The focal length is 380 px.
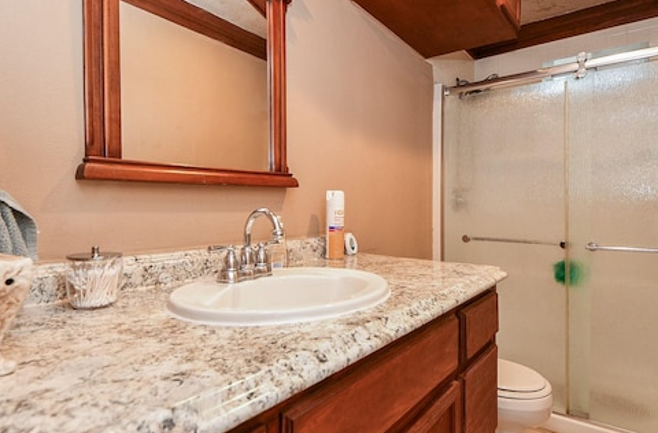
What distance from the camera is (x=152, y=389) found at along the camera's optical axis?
375 millimetres

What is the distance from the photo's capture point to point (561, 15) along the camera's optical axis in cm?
217

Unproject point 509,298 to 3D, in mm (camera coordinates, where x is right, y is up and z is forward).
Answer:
(959, -434, 2031)

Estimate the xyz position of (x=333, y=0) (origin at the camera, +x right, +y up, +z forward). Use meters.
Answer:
(0.02, 0.81, 1.44)

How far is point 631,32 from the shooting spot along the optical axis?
6.69 ft

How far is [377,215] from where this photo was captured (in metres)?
1.67

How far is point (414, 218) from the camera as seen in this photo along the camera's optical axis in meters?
1.98

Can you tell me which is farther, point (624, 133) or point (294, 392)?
point (624, 133)

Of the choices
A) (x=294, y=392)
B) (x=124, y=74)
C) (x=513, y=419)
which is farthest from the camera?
(x=513, y=419)

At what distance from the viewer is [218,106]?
1.03m

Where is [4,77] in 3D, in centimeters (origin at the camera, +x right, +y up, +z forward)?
(-58, 25, 69)

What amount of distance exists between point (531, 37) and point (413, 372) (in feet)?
7.75

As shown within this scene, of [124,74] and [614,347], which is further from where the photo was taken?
[614,347]

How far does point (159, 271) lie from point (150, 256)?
40mm

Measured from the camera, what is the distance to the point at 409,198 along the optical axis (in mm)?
1930

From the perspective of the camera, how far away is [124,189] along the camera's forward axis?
85 cm

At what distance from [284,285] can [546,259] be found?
1549 millimetres

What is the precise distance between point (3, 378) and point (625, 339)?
2177 millimetres

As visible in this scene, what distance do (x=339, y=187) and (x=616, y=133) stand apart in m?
1.33

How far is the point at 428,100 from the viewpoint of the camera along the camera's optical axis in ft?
6.90

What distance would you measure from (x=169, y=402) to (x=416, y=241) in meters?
1.75

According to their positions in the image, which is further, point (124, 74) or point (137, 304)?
point (124, 74)

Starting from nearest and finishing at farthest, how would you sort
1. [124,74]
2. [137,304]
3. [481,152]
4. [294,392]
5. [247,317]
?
[294,392] < [247,317] < [137,304] < [124,74] < [481,152]
